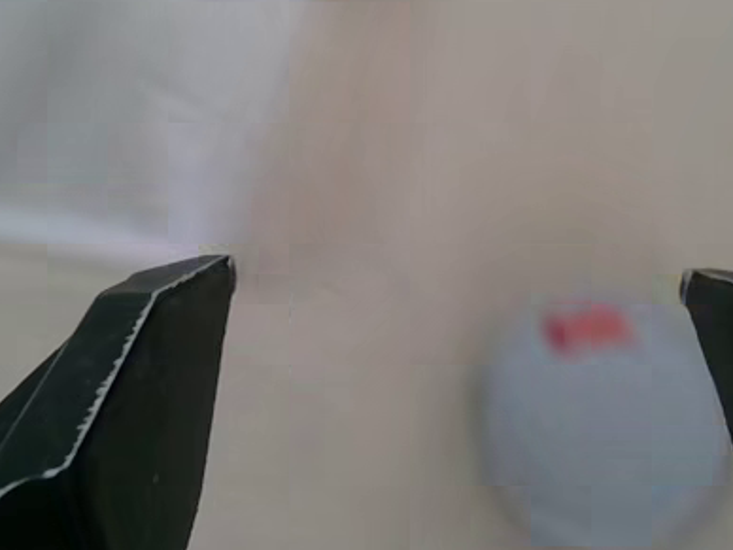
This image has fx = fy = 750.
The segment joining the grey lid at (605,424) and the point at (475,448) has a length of 2.9cm.
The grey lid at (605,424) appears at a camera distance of 16.3cm.
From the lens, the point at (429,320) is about 17.7cm away.
